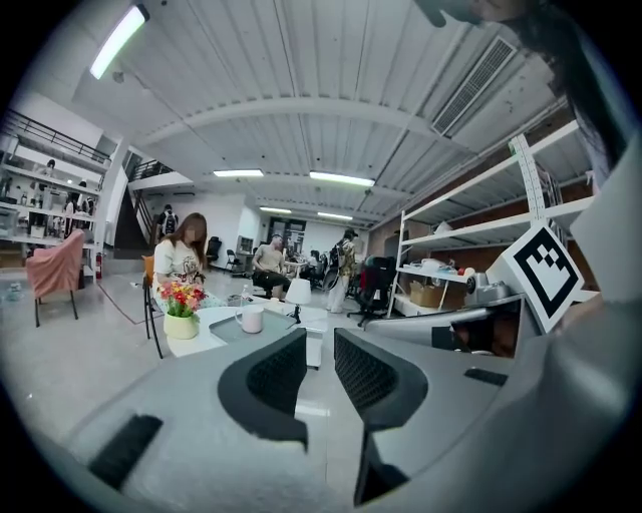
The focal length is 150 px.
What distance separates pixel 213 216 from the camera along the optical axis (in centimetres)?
456.6

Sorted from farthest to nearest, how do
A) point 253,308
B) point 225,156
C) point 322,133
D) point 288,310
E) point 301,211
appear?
point 301,211
point 225,156
point 322,133
point 288,310
point 253,308

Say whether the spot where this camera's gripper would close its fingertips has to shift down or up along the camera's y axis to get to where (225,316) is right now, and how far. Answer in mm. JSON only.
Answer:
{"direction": "down", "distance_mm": 235}

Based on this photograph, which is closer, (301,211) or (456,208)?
(456,208)

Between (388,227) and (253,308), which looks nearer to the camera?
(253,308)

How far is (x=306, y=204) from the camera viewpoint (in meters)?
5.313

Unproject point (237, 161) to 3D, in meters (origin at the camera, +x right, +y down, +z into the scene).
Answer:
(-1.985, -2.220, 2.978)

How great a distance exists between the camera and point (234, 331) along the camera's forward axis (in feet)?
1.666

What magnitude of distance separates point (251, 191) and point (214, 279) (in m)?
3.063

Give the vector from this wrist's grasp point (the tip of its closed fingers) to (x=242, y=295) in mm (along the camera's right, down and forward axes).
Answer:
(-694, 292, 1098)

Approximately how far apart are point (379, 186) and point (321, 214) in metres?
2.319

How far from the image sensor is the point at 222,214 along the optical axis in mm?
4609

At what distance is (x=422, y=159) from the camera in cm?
210.2

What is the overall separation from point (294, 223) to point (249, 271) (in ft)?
7.550

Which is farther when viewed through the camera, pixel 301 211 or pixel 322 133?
pixel 301 211

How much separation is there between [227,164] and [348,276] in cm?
391.9

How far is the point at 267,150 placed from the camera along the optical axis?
2.591m

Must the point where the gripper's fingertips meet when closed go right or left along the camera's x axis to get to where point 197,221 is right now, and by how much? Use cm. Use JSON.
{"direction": "left", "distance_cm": 102.6}

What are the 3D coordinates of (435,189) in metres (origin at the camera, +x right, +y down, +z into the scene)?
(2.208, -1.269, 2.381)

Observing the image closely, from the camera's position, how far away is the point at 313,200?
513.2 cm

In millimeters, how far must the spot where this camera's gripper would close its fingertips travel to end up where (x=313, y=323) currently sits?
1299

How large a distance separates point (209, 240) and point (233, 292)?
2715 mm

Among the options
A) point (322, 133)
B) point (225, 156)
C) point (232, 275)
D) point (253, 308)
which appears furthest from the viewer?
point (232, 275)

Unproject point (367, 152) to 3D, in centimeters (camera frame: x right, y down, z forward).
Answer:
(81.8, -181.9, 231.7)

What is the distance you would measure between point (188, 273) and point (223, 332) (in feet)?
2.888

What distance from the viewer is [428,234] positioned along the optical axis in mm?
2469

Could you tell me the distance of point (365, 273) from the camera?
2.419m
